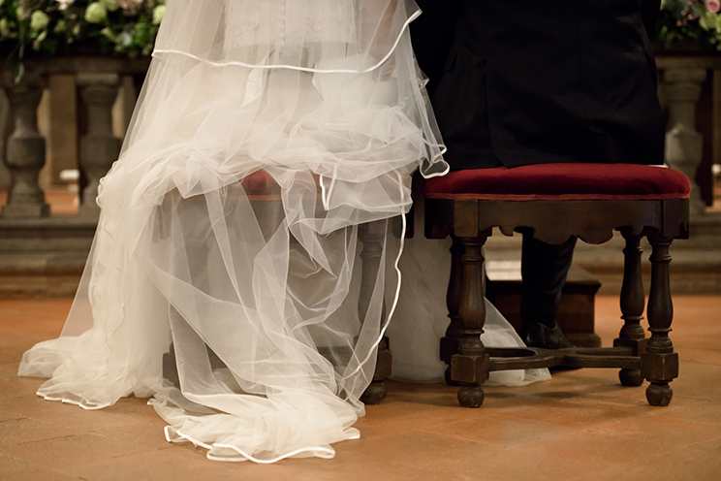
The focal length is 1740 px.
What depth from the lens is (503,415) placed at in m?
4.65

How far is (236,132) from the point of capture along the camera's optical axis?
15.5 ft

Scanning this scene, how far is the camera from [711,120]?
10.2 meters

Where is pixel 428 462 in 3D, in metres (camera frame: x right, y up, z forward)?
(0.15, -0.48, 3.79)

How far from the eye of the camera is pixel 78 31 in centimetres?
941

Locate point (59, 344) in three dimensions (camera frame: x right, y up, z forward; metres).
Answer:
(-1.01, -0.35, 5.84)

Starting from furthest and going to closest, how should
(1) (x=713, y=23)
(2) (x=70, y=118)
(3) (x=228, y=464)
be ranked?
(2) (x=70, y=118) → (1) (x=713, y=23) → (3) (x=228, y=464)

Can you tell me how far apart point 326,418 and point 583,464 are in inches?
27.8

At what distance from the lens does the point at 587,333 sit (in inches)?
248

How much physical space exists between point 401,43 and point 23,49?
4.84 meters

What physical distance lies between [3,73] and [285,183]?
17.5ft

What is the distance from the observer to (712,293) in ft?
30.9

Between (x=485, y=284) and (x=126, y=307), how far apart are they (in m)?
1.58

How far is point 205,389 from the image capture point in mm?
4523

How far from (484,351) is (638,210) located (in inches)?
22.6

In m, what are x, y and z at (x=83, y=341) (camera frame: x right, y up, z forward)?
(-0.89, -0.33, 5.64)

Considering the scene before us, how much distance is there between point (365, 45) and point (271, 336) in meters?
0.96

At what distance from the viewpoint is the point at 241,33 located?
4.92 metres

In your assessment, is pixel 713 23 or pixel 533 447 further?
pixel 713 23

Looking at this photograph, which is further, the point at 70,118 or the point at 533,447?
the point at 70,118

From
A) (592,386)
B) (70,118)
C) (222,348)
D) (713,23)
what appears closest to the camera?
(222,348)

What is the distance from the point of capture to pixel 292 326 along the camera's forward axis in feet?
15.1
